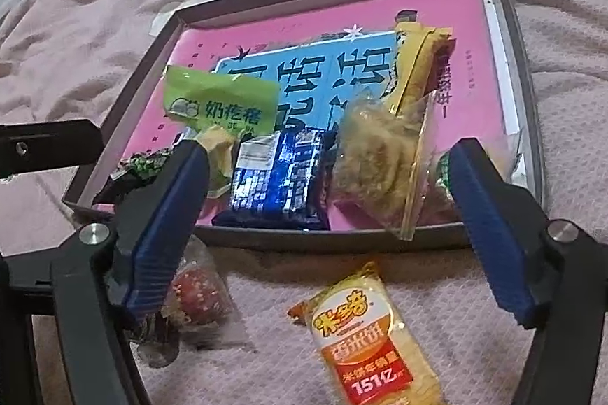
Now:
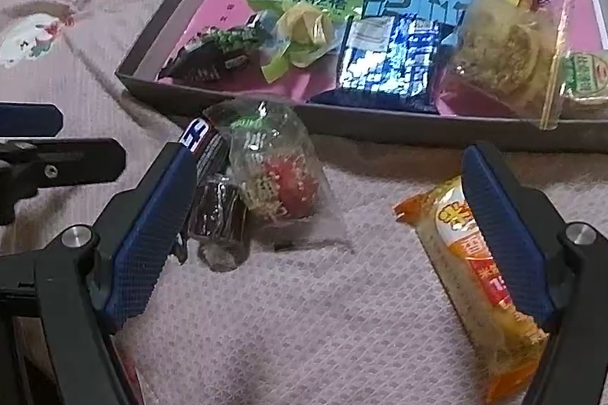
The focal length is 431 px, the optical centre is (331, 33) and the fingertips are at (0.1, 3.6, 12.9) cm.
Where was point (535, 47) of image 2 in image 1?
[394, 156]
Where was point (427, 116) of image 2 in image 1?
[304, 232]
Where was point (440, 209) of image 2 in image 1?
[315, 317]
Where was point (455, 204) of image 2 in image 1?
[329, 312]
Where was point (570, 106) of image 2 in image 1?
[428, 214]
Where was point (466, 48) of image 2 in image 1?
[340, 160]
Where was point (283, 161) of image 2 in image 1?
[184, 277]
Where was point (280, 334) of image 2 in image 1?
out of view
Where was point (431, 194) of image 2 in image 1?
[312, 301]
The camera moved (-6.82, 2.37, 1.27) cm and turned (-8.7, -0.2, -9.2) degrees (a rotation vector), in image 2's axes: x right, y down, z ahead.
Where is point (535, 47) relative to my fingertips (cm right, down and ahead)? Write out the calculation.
Same point in image 1: (394, 156)
Lens distortion: too large to triangulate
Estimated depth ≈ 17.6 cm
Right of the camera ≈ 9.1 cm
Down from the camera ≈ 0.6 cm
From the fingertips = (right, down, depth) - fingertips = (9.1, 0.6, 17.6) - (0.1, 3.6, 12.9) = (9.0, -3.0, 4.7) cm
Between the fingers? no
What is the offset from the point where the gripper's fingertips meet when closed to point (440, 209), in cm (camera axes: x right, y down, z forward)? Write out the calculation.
Same point in image 1: (315, 317)
Lens distortion: too large to triangulate
Estimated depth ≈ 16.2 cm
Right of the camera ≈ 4.5 cm
Down from the camera ≈ 7.2 cm
From the fingertips = (right, down, depth) - fingertips = (4.5, 7.2, 16.2) - (0.1, 3.6, 12.9) = (4.4, 3.6, 3.3) cm
Between the fingers? no
